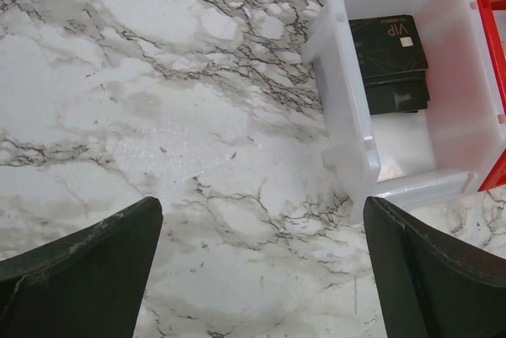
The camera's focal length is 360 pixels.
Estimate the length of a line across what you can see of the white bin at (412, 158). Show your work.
Actual span ≈ 13.0 cm
Edges: (322, 101), (490, 59)
Span in the image = √((490 - 322)² + (101 - 59)²) = 173 px
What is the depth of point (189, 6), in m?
0.301
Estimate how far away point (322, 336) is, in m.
0.298
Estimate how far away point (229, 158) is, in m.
0.296
